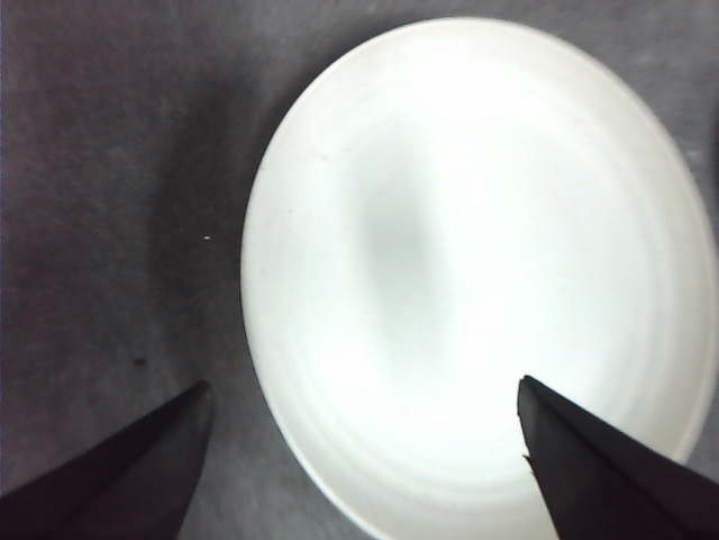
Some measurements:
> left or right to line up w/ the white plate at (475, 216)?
right
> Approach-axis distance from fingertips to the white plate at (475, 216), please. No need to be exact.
4 inches
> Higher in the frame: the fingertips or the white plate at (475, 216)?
the white plate at (475, 216)
